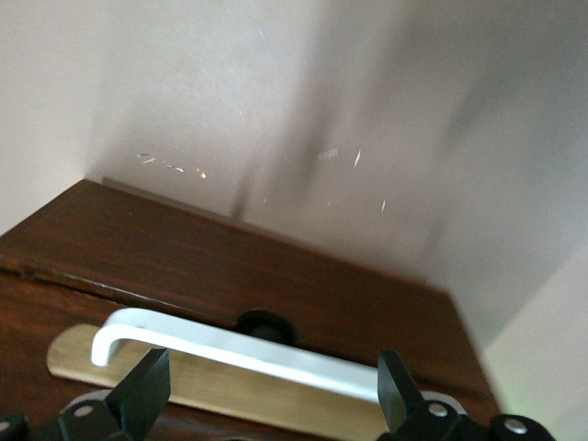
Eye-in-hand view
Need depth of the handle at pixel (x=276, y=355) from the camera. About 6.7 inches.
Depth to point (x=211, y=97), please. About 10.1 inches.
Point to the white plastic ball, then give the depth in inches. Not in the image.
